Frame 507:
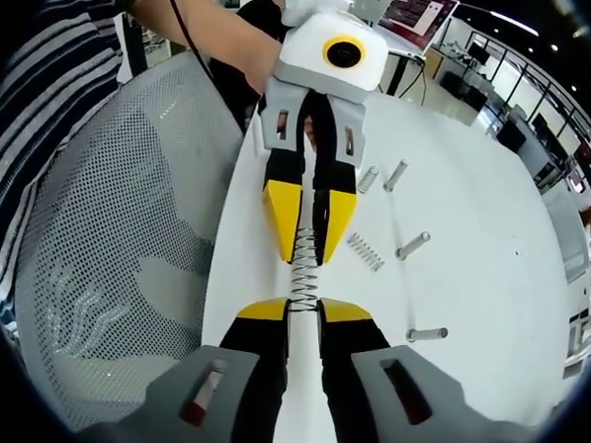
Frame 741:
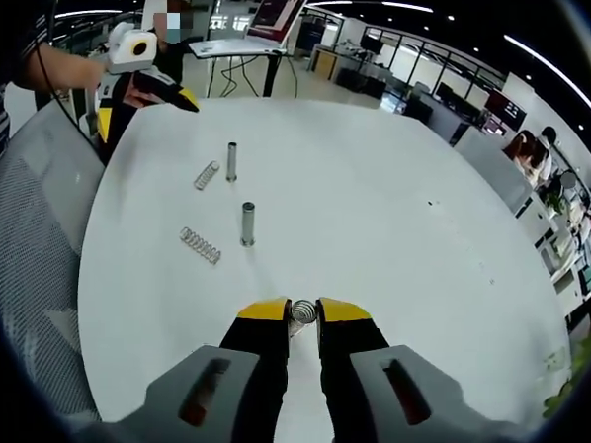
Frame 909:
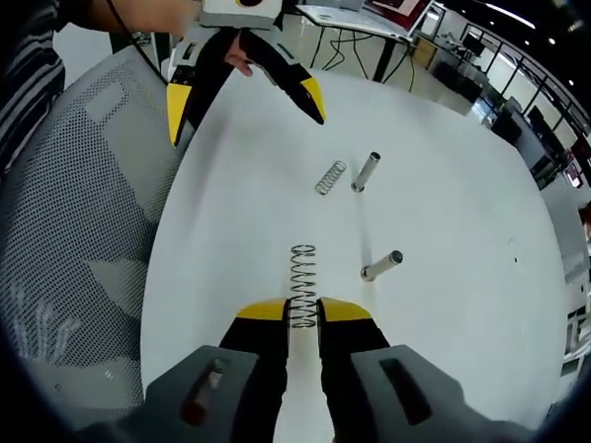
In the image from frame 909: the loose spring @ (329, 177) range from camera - 0.27 m
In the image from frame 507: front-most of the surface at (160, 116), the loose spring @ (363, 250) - the surface at (160, 116)
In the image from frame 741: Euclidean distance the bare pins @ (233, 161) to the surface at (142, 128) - 0.32 m
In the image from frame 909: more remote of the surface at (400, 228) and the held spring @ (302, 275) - the surface at (400, 228)
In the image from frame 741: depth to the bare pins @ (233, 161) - 0.28 m
